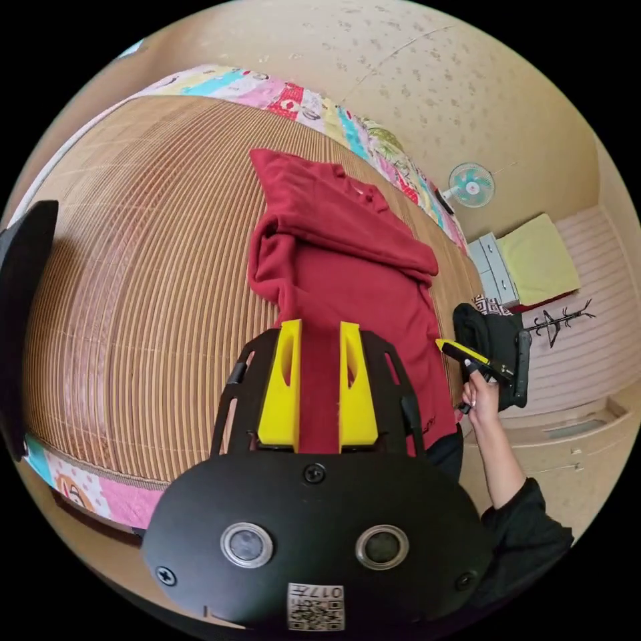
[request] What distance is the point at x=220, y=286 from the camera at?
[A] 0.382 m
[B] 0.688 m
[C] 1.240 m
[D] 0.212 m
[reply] D
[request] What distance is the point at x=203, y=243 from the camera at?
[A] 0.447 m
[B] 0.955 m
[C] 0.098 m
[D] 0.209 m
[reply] D
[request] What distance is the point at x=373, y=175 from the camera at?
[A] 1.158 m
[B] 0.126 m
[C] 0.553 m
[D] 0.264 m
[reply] C
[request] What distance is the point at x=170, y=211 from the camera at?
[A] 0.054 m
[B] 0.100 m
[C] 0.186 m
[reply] C
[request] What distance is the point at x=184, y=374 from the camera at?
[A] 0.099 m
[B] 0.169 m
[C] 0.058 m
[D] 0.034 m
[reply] B
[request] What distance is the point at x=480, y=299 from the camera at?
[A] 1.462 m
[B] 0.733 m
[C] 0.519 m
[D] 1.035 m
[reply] C
